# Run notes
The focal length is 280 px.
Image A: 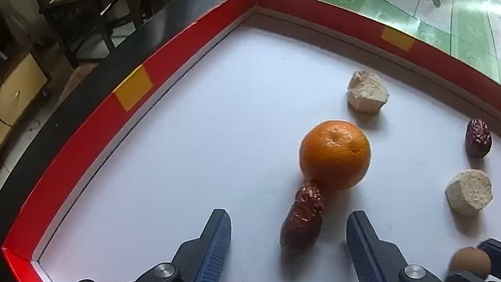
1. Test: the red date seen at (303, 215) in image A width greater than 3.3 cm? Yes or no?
no
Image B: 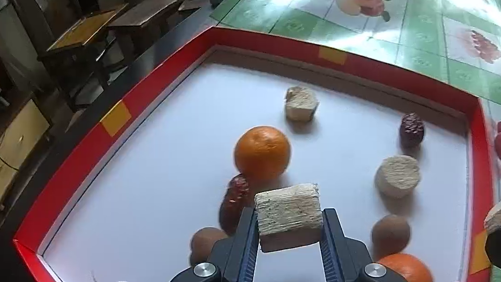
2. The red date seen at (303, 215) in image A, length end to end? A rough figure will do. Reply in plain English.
Probably 3 cm.
